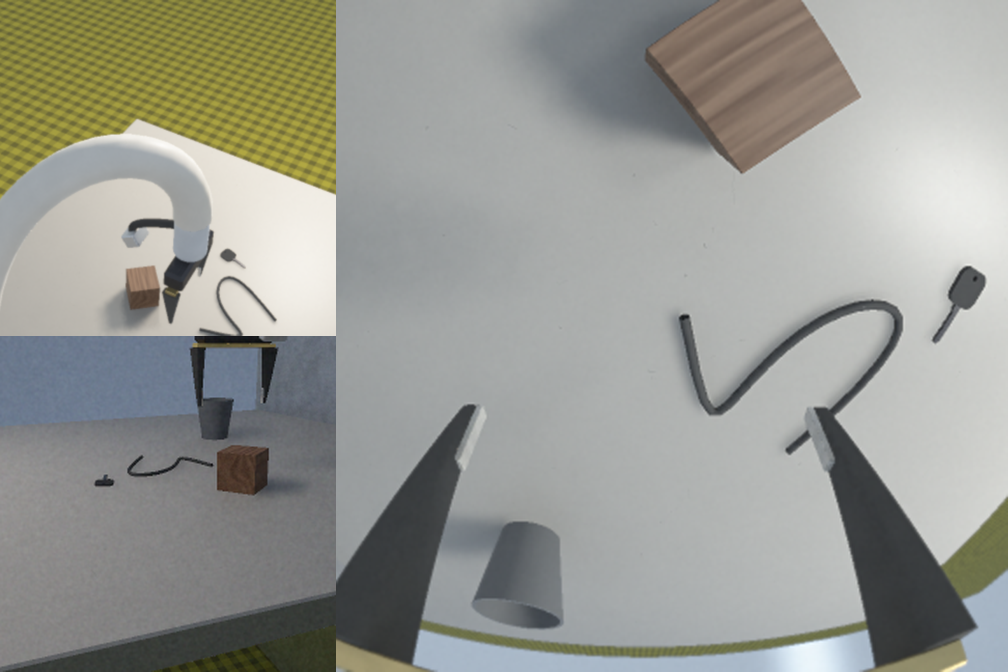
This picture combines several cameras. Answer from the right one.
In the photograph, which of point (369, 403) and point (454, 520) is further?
point (454, 520)

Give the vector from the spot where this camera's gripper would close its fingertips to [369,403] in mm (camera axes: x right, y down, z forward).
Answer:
(-206, 25, 119)

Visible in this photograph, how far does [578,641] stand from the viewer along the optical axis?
1.787ft

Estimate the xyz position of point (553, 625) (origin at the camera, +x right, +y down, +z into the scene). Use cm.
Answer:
(-9.6, 24.6, 28.5)

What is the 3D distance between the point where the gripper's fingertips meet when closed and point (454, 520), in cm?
31.5

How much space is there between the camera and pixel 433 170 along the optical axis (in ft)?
0.54

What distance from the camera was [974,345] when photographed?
24.4cm

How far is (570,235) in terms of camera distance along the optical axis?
18.9 centimetres

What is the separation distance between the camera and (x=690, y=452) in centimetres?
27.7

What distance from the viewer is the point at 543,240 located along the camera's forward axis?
0.19 m

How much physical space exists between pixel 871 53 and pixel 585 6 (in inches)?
5.04

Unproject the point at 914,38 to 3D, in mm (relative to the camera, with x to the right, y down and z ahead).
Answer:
(118, -140, 140)

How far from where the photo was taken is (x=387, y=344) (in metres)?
0.21

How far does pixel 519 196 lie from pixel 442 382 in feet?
0.43

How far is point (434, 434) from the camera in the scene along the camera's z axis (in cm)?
25.9

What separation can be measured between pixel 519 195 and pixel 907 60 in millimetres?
197

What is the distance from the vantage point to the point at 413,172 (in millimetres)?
163

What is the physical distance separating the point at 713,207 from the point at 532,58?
105mm

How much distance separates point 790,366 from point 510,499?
23.8 centimetres

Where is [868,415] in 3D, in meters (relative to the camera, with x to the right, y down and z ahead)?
(0.140, 0.056, 0.271)

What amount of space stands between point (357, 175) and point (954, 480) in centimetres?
53.3
